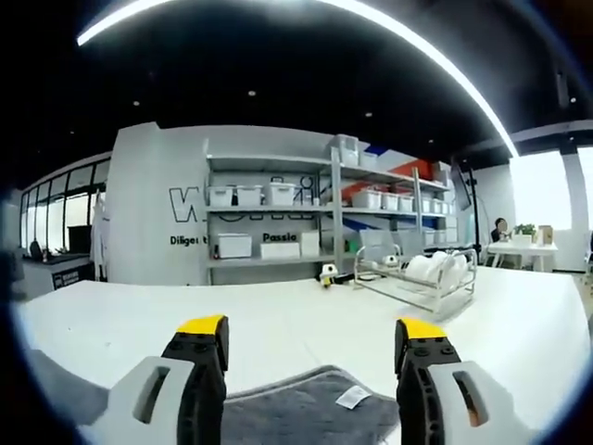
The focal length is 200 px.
How far is point <466, 190> away from point <150, 184>? Use m. Roughly is fine. Digits only. -> 3.4
quick q: point <244, 212> under 5 meters from the cam? Return a boolean. -> true
camera to point <416, 132> distance pls
Use m. Roughly is fine. Digits only. -> 2.8
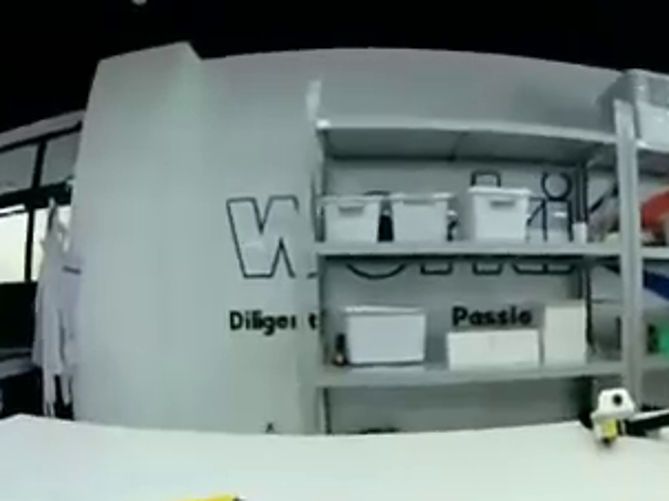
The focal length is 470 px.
How far is point <238, 103> away from point <198, 340>? Use m. Roughly is fine. Digits only. -> 1.4
quick q: point <238, 103> under 4.2 meters from the cam? Return a boolean. -> true
camera to point <388, 477> distance pls
Use m. Roughly is fine. Digits only. -> 0.7
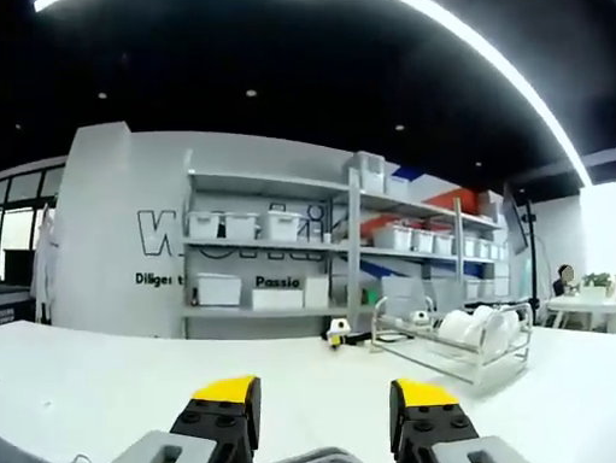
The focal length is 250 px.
How far is point <232, 227> away from point <494, 124>? Use m. Roughly is fine. Digits only. -> 3.1
quick q: point <494, 124> under 4 meters from the cam? Return a boolean. -> true
camera to point <239, 353> distance pls
Use m. Roughly is fine. Digits only. -> 0.7
